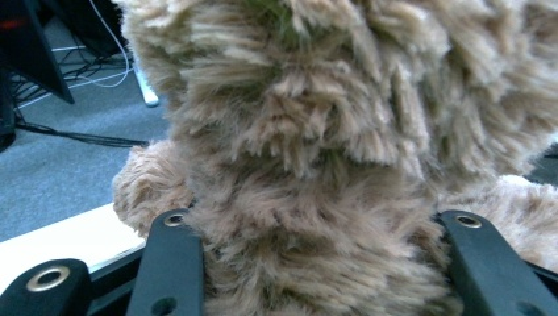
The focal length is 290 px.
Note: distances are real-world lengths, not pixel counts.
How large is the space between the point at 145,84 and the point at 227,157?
187.0 cm

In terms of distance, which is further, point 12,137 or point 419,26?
point 12,137

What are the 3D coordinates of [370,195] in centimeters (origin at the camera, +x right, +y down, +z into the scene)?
(2.1, 0.9, 6.5)

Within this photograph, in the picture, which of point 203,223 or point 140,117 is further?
point 140,117

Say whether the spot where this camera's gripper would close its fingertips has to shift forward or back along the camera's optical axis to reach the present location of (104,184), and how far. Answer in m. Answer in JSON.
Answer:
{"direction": "forward", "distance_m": 1.081}

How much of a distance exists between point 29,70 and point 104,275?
5.935 ft

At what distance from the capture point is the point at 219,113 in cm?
6.1

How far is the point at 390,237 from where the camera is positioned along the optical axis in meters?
0.07

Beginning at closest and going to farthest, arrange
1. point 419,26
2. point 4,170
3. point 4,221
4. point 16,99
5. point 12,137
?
point 419,26 < point 4,221 < point 4,170 < point 12,137 < point 16,99

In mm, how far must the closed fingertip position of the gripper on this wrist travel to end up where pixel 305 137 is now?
57

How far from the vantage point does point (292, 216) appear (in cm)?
6.4

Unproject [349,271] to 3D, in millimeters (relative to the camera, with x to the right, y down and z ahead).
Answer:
(16, 26, 65)

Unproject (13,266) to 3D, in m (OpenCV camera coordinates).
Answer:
(-0.307, 0.126, 0.329)

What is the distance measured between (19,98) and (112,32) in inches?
24.29

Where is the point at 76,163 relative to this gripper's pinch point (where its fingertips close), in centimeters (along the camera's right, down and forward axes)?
(-90.6, 1.7, 114.4)

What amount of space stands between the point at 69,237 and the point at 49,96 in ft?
5.41

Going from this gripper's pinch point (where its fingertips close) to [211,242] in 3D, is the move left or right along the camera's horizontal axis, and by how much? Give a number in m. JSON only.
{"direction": "left", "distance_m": 0.026}

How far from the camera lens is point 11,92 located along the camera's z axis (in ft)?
4.96

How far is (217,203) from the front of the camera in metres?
0.07

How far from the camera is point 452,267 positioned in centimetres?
6.7

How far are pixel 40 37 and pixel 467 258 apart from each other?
1582 mm

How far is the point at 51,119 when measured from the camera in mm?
1452

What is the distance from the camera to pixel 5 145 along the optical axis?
1.28 metres

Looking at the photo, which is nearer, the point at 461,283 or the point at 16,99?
the point at 461,283

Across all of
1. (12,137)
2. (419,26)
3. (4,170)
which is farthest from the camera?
(12,137)

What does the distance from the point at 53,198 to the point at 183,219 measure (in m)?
1.36

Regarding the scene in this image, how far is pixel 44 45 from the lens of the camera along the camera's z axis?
1.18 m
